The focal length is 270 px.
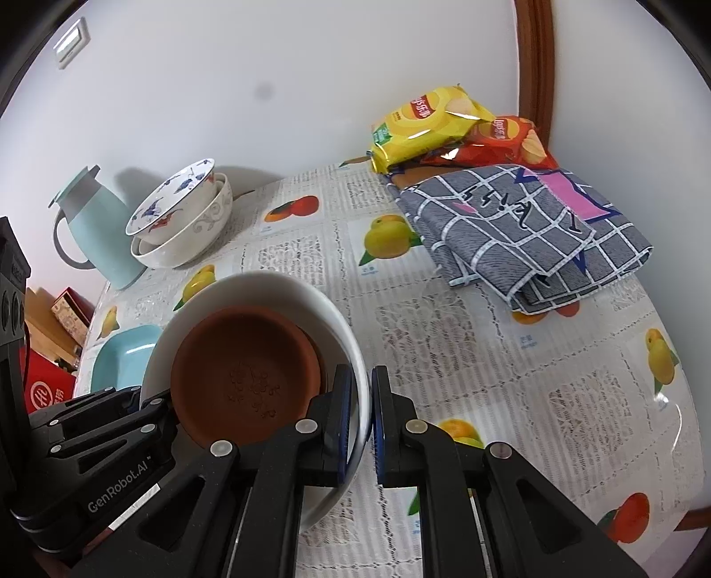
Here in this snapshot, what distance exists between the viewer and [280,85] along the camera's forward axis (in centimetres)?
32.5

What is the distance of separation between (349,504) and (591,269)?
308 mm

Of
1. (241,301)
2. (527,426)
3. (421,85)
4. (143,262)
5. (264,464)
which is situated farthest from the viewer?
(421,85)

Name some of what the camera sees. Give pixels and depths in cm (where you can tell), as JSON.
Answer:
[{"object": "folded grey checked cloth", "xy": [524, 236], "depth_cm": 22.9}, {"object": "pale blue jug", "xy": [95, 230]}, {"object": "small terracotta saucer", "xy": [245, 369], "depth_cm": 12.7}]

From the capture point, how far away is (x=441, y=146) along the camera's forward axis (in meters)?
0.317

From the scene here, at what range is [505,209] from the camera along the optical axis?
9.90 inches

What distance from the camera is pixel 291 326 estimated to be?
0.390 ft

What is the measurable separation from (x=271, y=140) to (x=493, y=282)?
16.80 inches

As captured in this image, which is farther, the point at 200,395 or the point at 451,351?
the point at 451,351

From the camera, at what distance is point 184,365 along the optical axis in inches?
4.27

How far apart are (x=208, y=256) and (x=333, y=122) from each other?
0.303 m

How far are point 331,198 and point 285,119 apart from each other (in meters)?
0.181

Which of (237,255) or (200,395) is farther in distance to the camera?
(237,255)

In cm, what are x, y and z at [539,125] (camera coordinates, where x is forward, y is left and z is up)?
(38.6, -36.9, 36.7)

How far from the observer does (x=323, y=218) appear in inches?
13.65

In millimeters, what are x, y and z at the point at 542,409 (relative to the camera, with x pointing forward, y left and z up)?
(170, -144, -84)

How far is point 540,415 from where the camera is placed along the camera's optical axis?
0.168m

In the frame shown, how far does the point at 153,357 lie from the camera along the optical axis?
4.42 inches
